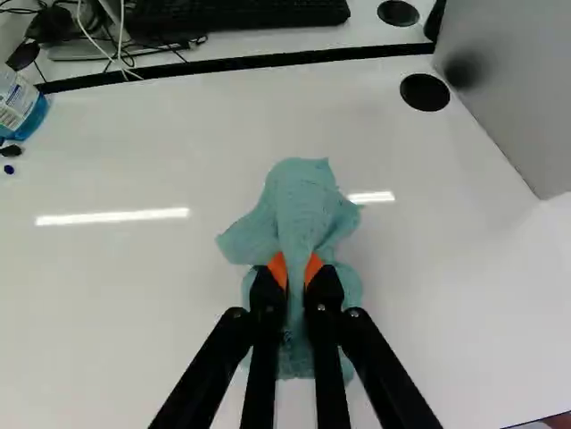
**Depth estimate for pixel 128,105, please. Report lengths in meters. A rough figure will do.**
About 0.38 meters

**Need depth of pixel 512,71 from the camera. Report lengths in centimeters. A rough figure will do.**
About 27 centimeters

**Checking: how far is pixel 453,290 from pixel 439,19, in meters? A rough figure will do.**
About 0.49 meters

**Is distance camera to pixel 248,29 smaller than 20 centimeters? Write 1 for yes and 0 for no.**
0

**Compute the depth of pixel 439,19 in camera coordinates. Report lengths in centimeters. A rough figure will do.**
About 39 centimeters

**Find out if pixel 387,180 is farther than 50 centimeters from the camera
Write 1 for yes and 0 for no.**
0

